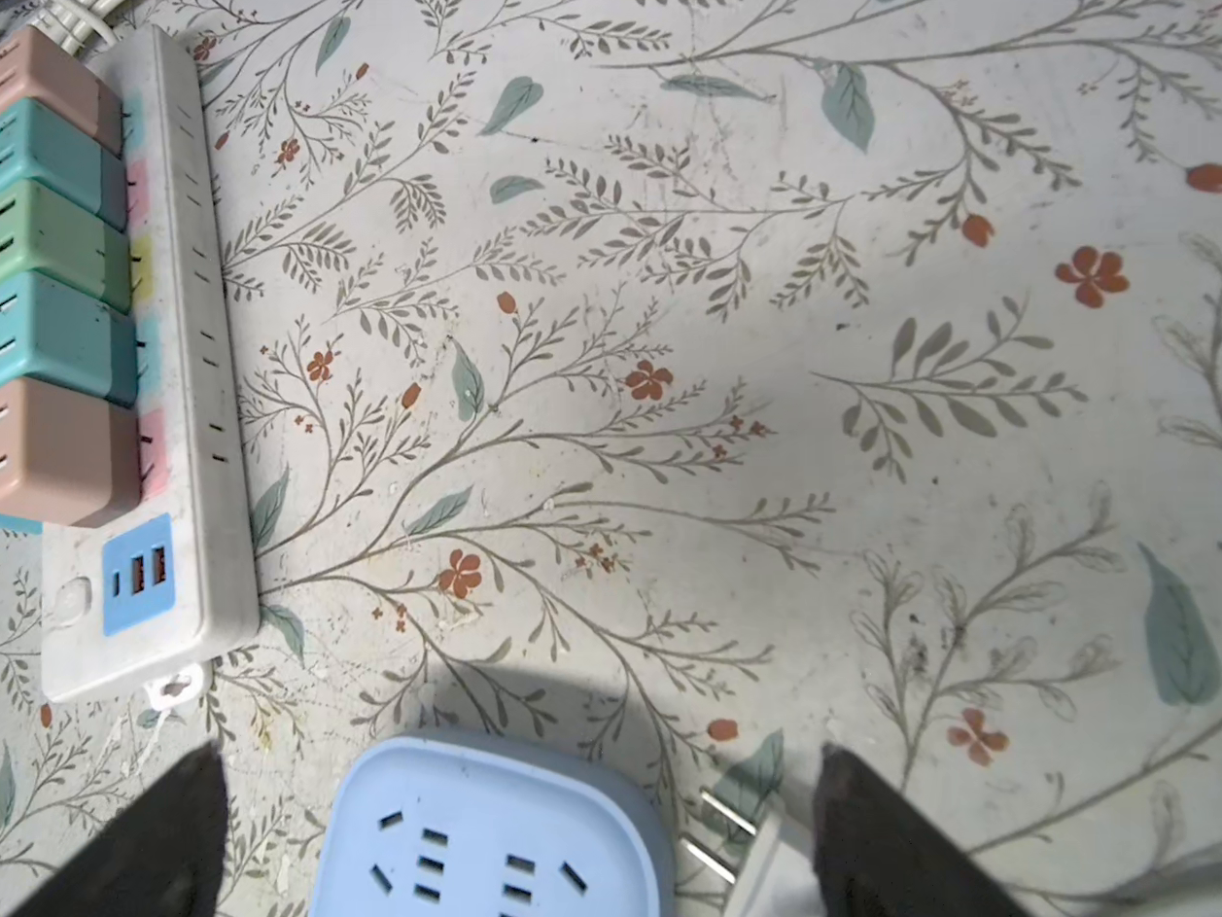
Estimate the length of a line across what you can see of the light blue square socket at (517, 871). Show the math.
Physical size ≈ 9.8 cm
Endpoints: (319, 871), (669, 871)
Apparent size = 669 − 319 = 350 px
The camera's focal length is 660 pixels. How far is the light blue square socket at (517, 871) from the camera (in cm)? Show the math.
Depth = focal length × physical size / apparent size = 660 × 9.8 / 350 = 18.5 cm
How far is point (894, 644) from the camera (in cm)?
17.9
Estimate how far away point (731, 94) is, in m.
0.243
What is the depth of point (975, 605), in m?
0.175
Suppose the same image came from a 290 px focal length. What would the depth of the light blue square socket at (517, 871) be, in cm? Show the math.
Depth = focal length × physical size / apparent size = 290 × 9.8 / 350 = 8.1 cm
